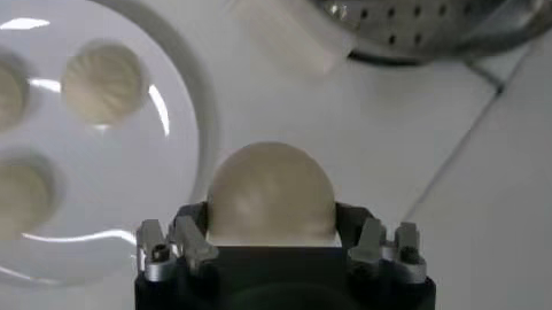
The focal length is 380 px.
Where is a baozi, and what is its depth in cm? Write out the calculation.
Location: (269, 194)
Endpoints: (210, 194), (334, 194)
Span in the image = 334 - 210 = 124 px
Physical span ~ 7.7 cm
Distance = focal length * physical span / span in the image = 380 * 7.7 / 124 = 23.6 cm
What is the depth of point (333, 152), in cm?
48.0
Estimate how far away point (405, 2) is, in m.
0.319
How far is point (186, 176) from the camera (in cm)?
43.3
